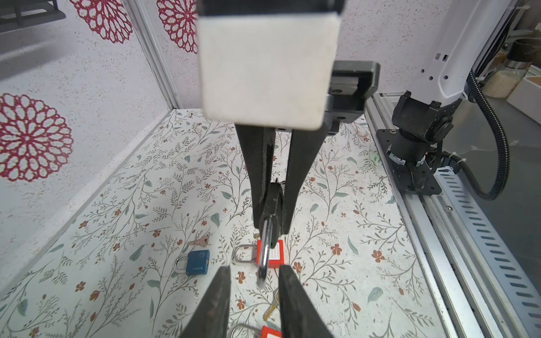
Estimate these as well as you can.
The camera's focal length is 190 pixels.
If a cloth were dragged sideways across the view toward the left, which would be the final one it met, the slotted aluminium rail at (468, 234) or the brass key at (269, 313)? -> the brass key
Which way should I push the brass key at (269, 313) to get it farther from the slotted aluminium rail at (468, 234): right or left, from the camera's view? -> left
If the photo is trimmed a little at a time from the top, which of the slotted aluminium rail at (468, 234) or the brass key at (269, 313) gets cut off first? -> the slotted aluminium rail
